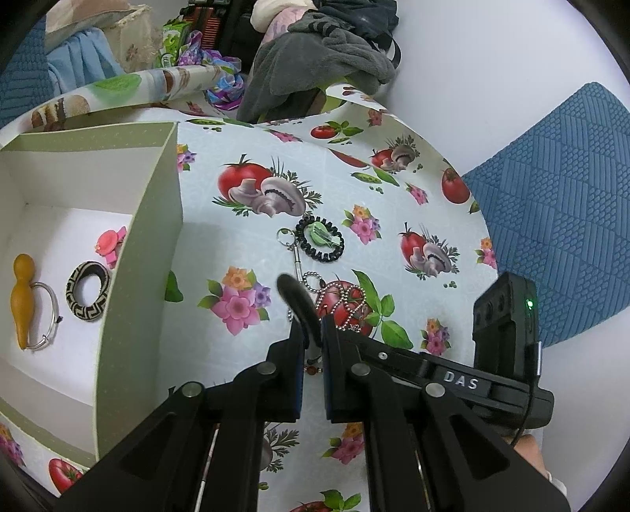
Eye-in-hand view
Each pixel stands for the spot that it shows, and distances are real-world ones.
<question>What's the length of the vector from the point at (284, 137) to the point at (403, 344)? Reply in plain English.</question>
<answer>About 306 millimetres, straight-line.</answer>
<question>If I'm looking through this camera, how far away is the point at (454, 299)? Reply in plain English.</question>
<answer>305 millimetres.</answer>
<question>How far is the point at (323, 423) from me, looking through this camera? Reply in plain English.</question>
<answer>Looks like 175 millimetres.</answer>
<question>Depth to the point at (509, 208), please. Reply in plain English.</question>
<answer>Close to 304 millimetres.</answer>
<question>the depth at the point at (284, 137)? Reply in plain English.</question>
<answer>Somewhere near 305 millimetres.</answer>
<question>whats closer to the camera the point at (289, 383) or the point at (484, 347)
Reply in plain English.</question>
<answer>The point at (289, 383) sits closer.</answer>
